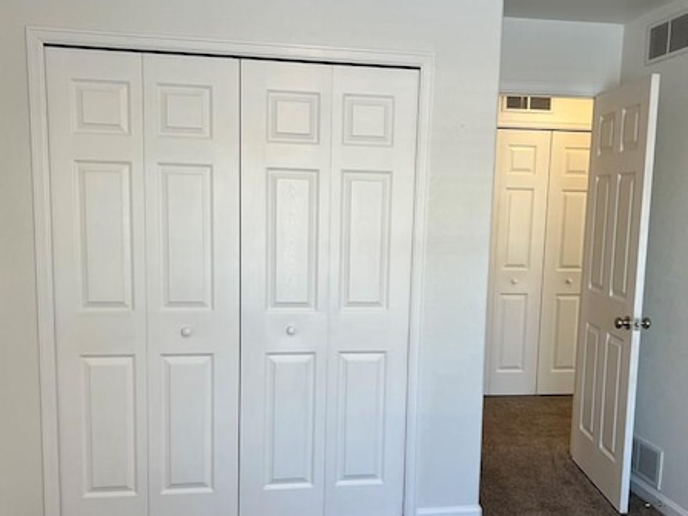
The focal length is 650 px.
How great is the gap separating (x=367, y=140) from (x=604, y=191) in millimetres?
1386

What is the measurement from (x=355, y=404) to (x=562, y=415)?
90.6 inches

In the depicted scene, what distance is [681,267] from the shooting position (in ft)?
9.96

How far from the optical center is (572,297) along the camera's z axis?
5.00 meters

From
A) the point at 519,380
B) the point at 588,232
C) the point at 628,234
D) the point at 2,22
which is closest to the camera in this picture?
the point at 2,22

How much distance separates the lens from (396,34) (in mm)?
2759

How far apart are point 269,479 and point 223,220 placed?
1162mm

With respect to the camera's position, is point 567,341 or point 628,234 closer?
point 628,234

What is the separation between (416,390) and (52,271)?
1613 millimetres

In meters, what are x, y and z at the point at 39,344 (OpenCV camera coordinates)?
(-1.23, 0.35, 2.62)

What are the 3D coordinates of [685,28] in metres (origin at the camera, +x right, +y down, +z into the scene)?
(1.60, -1.07, 3.06)

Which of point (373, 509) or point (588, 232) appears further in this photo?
point (588, 232)

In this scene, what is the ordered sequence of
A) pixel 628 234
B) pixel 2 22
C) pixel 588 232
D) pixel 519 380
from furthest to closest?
pixel 519 380, pixel 588 232, pixel 628 234, pixel 2 22

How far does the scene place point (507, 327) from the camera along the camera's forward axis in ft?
16.3

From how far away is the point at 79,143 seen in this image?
8.60 feet

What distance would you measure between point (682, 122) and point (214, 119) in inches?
85.3

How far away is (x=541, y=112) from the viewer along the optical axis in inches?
192

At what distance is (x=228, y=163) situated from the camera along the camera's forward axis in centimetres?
271

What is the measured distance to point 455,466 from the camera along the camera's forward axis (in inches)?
115

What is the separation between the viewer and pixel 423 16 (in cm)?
277

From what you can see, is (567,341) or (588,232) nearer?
(588,232)

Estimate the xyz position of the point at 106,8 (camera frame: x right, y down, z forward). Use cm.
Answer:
(-92, -96, 258)

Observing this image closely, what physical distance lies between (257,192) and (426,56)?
915mm
